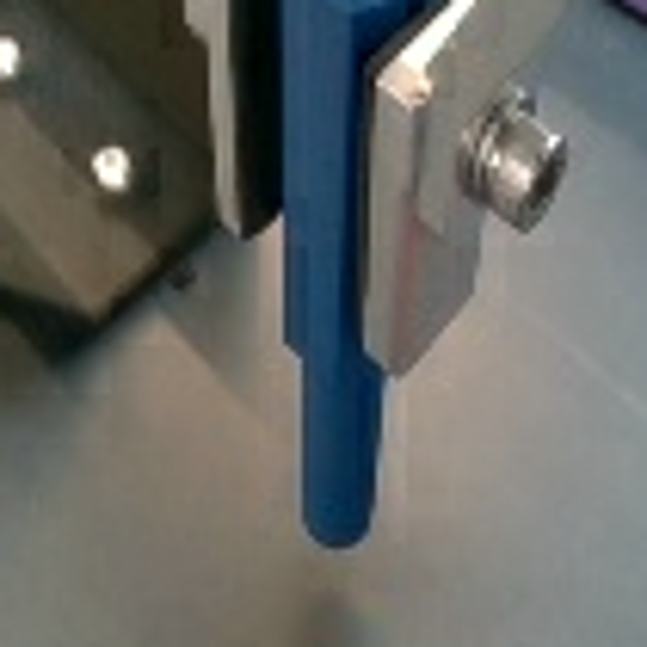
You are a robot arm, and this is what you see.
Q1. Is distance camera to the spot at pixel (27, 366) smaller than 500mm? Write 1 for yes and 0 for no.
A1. 1

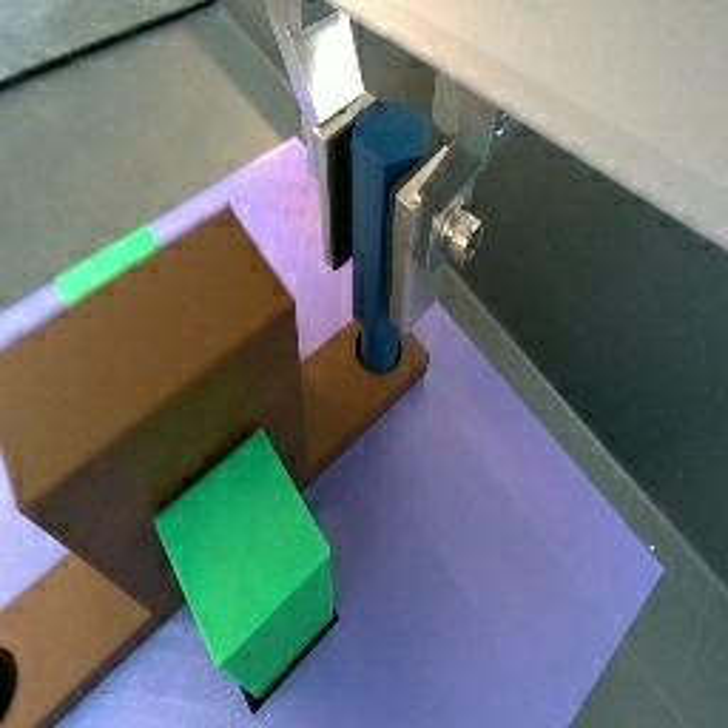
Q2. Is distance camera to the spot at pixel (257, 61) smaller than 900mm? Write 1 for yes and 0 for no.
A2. 1

